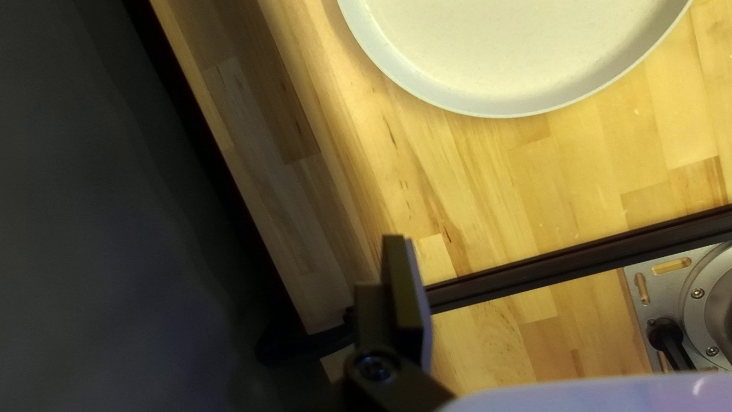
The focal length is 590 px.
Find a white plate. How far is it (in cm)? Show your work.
Location: (517, 25)
Opposite edges: (353, 34), (667, 34)
Apparent size = 667 - 353 = 314 px
Physical size: about 21.4 cm
Depth = focal length * physical size / apparent size = 590 * 21.4 / 314 = 40.2 cm
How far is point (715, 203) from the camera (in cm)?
44.3
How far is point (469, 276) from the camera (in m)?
0.506
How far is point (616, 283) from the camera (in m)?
0.482
